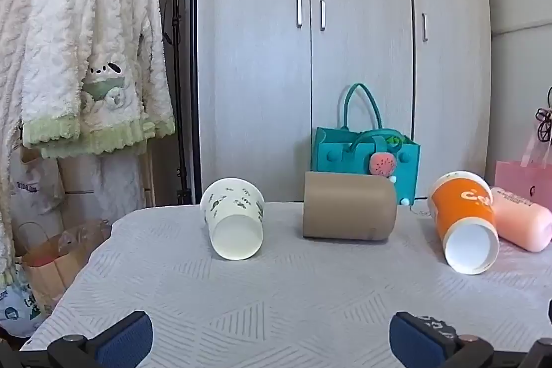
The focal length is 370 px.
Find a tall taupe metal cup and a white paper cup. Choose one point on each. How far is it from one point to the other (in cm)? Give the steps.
Tall taupe metal cup: pixel (343, 207), depth: about 40.3 cm
White paper cup: pixel (233, 205), depth: about 37.9 cm
Gap across the image: about 11.9 cm
Depth gap = 40.3 - 37.9 = 2.4 cm
Total distance = sqrt(gap across the image^2 + depth gap^2) = sqrt(11.9^2 + 2.4^2) = 12.1 cm
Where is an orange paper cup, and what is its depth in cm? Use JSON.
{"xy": [460, 198], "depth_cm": 37.8}
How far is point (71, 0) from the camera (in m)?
0.555
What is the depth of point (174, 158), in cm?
139.2
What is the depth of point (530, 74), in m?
0.925
